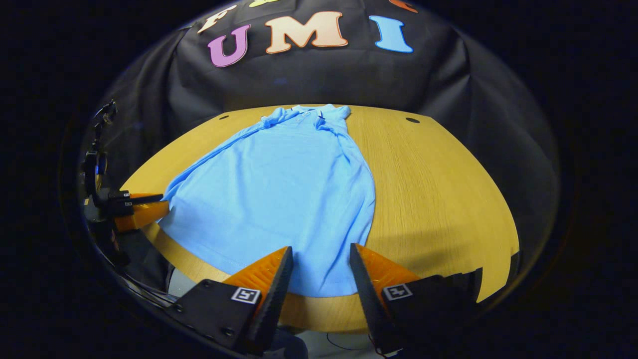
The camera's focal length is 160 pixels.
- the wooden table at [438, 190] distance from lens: 20 cm.
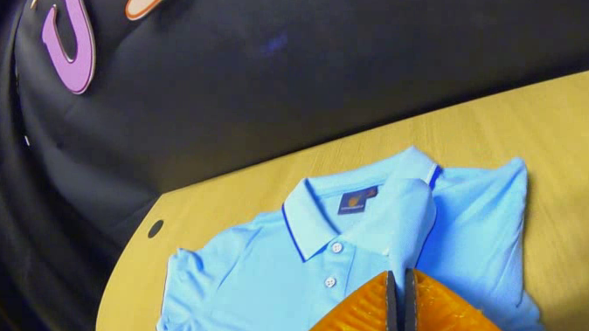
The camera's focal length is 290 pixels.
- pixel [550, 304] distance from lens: 9 cm.
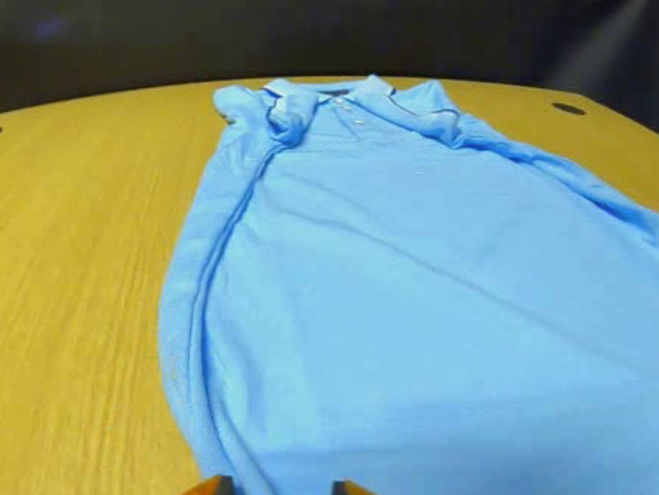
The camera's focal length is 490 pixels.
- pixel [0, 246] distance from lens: 27 cm.
